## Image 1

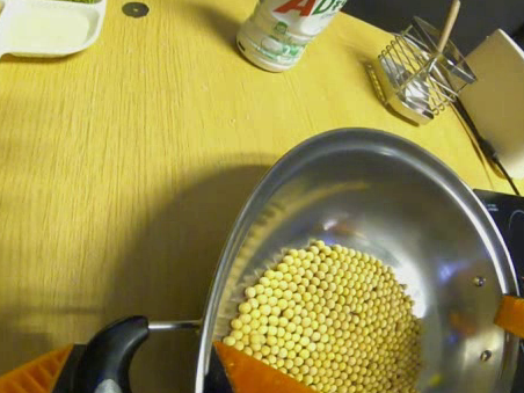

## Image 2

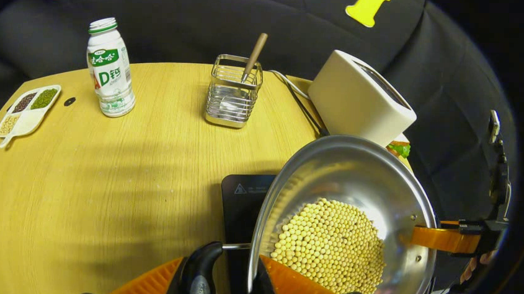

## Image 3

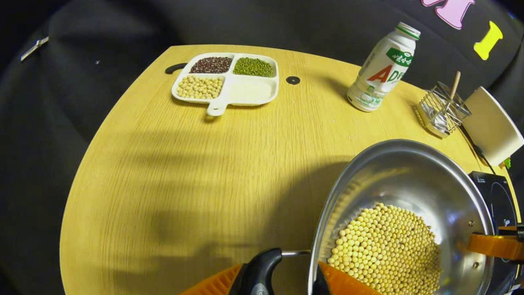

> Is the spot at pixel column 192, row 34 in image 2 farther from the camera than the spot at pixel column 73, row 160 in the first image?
yes
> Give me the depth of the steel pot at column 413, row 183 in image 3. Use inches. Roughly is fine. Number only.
8
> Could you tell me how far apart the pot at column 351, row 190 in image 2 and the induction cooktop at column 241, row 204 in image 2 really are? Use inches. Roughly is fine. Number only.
6
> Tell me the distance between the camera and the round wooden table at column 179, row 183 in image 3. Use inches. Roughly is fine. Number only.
8
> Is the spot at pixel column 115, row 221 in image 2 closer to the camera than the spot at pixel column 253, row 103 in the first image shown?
yes
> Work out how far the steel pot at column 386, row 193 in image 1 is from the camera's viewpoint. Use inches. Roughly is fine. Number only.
10
